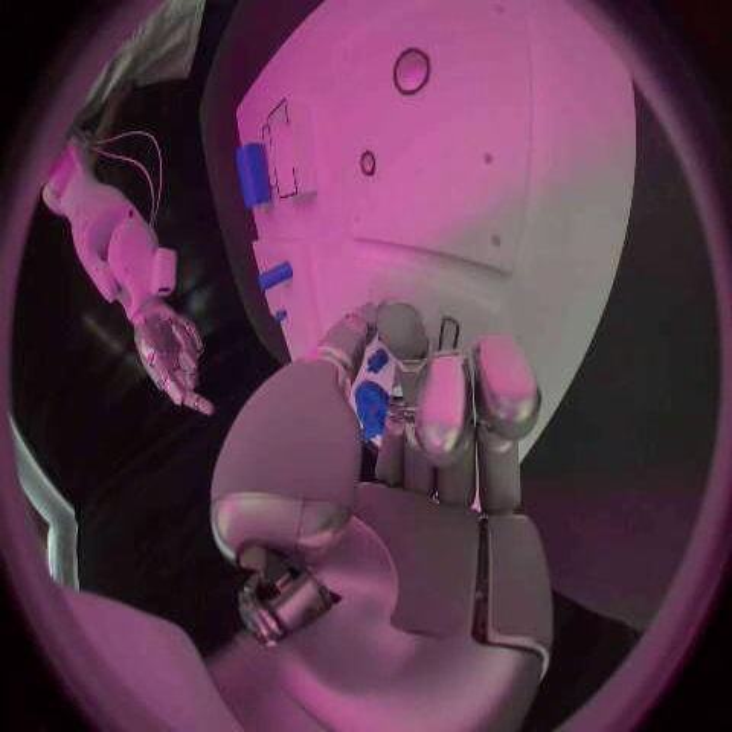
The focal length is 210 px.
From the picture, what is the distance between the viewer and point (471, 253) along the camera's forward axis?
92 millimetres

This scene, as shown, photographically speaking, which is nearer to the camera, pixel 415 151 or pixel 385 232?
pixel 415 151

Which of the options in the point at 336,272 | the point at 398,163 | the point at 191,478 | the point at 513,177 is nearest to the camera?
the point at 513,177

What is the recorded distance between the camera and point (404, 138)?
83 mm

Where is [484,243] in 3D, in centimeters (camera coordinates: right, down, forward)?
(5.4, -4.8, 8.6)

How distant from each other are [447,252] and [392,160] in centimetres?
5.1

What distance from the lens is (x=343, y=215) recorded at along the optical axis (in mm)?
140

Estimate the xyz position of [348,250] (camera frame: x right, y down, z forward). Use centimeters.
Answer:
(-1.9, -7.3, 15.4)

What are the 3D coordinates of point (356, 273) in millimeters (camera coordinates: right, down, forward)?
(-13, -60, 159)

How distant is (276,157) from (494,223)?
0.618 ft

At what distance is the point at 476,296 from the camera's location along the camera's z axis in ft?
0.343

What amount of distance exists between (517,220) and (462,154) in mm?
34

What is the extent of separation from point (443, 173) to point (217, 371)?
1.296 m

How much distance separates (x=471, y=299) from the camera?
10.7 cm

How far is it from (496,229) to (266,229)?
26.4 cm

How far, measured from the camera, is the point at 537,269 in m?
0.076

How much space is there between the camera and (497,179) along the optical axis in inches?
2.67

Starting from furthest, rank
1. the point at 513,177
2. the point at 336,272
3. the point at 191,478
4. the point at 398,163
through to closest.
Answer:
the point at 191,478
the point at 336,272
the point at 398,163
the point at 513,177

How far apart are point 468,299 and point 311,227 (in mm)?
144

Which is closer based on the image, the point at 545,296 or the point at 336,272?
the point at 545,296

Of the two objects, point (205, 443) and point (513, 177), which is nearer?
point (513, 177)

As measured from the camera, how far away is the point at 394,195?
4.08 inches

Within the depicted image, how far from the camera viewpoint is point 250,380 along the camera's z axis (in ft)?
3.302
